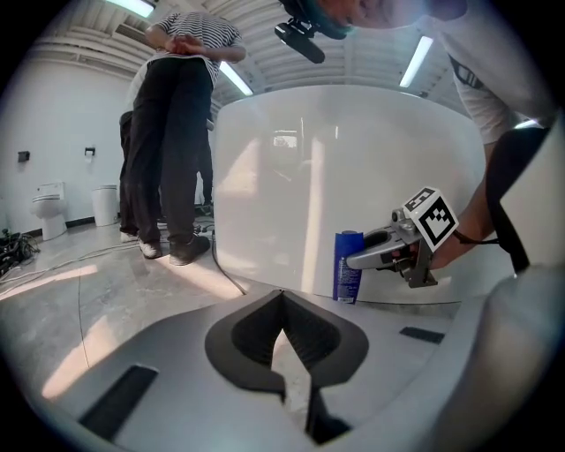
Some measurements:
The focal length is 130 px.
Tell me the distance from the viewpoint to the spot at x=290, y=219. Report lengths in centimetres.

32.8

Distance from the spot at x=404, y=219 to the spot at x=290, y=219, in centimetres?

24.2

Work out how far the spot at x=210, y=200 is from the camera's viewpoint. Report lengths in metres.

1.837

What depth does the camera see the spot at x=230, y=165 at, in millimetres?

356

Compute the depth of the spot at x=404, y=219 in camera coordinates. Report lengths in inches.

7.2

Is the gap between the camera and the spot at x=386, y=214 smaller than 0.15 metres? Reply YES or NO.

NO

